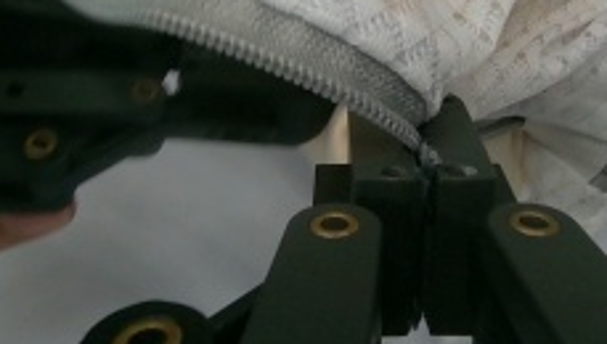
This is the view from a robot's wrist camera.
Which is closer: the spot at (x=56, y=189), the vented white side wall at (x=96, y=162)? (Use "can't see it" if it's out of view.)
can't see it
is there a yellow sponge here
No.
